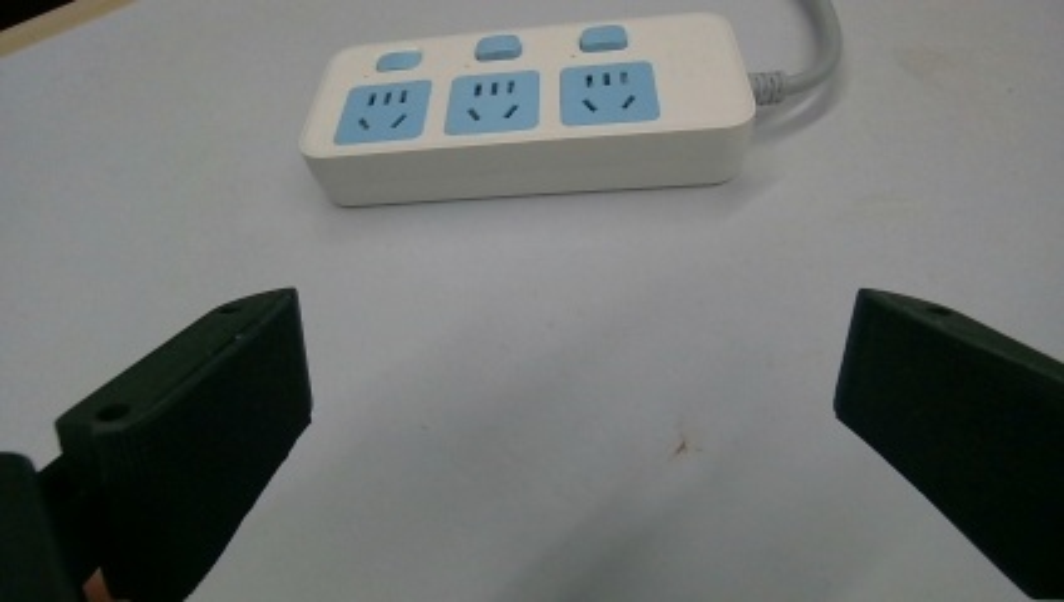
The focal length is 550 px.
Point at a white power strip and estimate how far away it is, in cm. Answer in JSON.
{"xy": [585, 106], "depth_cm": 19.3}
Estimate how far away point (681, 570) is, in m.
0.14
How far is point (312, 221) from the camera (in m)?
0.22
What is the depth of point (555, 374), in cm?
17.2
